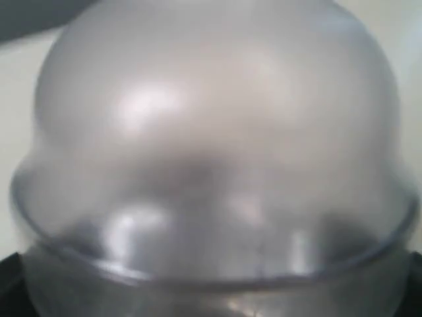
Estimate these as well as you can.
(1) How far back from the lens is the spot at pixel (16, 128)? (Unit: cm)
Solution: Maybe 45.0 centimetres.
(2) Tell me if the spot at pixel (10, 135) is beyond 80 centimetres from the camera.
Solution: No
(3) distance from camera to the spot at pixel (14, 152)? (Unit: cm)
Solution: Roughly 42.5 centimetres from the viewpoint.
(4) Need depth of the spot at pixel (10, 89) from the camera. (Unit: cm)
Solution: 51.7 centimetres, roughly.
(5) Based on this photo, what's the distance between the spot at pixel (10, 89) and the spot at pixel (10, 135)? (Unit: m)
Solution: They're about 0.116 metres apart.
